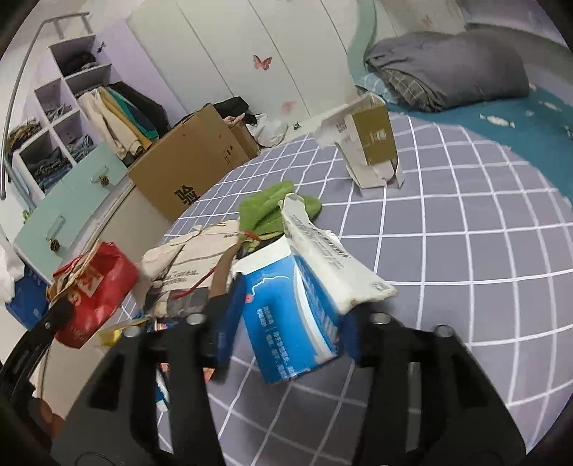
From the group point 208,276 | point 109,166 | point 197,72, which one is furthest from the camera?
point 197,72

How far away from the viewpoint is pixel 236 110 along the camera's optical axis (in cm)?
118.7

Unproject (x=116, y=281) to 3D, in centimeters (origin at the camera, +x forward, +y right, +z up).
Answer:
(15.1, -15.6, -5.5)

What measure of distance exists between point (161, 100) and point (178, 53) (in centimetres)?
35.6

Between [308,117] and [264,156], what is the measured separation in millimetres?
1204

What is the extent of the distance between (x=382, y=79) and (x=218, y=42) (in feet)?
3.346

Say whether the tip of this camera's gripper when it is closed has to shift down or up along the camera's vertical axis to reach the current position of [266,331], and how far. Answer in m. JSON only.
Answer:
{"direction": "down", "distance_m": 0.035}

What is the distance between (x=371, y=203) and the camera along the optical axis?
0.181 m

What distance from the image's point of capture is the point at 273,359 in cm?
11.7

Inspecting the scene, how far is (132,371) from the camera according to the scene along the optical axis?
1.71 inches

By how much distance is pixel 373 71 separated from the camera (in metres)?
1.053

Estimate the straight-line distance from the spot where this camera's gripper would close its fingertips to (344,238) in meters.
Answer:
0.064

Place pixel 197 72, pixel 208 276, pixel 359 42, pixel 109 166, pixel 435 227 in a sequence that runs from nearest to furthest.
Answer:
pixel 435 227, pixel 208 276, pixel 109 166, pixel 359 42, pixel 197 72

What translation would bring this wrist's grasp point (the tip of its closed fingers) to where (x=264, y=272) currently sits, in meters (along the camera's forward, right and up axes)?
(0.037, -0.019, -0.003)

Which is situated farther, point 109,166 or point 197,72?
point 197,72

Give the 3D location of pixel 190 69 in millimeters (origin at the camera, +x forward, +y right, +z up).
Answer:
(1101, -643, 1004)

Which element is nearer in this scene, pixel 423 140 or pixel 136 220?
pixel 423 140

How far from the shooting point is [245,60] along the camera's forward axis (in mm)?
1109

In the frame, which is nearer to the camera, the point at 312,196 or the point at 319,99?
the point at 312,196

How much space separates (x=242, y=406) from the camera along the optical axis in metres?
0.106

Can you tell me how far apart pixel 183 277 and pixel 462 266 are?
0.233 m

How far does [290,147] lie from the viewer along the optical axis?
341 millimetres

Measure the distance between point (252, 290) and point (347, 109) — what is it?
0.161m

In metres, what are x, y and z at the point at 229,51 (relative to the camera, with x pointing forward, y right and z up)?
(1.059, -0.366, 1.071)

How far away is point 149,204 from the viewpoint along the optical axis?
96.6 centimetres

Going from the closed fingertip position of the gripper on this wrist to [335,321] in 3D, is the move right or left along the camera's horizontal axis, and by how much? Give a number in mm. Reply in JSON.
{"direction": "right", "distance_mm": 22}

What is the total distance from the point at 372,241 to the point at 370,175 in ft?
0.199
